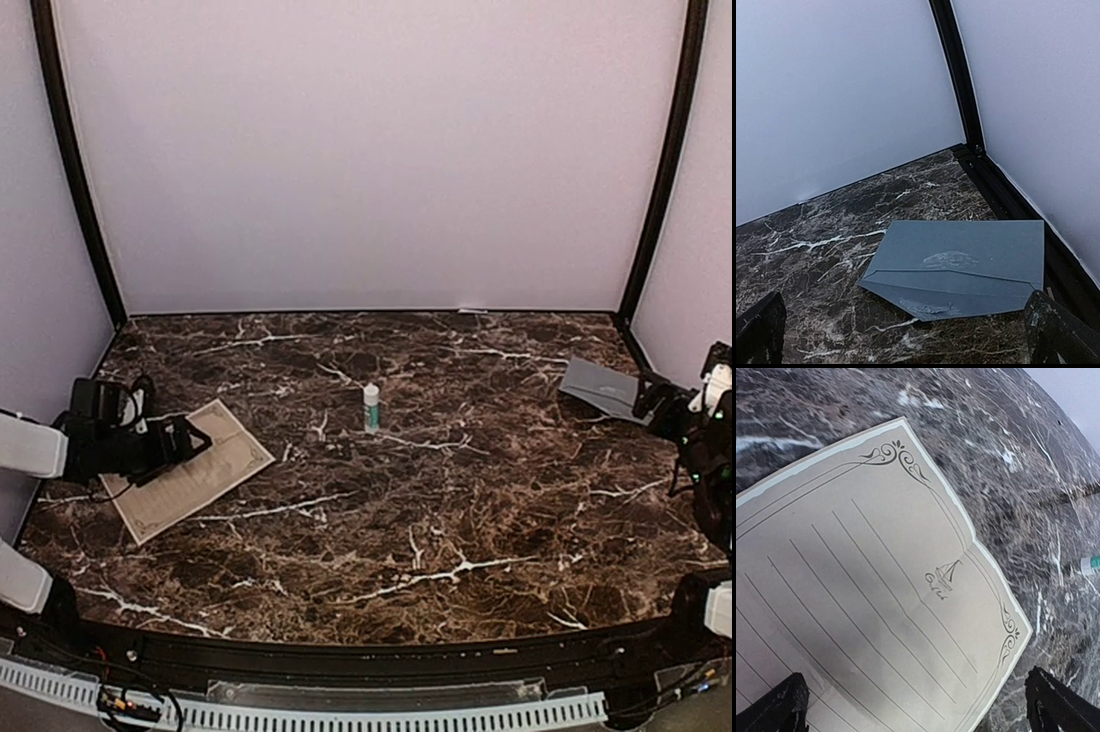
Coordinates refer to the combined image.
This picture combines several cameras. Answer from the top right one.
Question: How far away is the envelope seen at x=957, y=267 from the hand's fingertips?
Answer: 232 millimetres

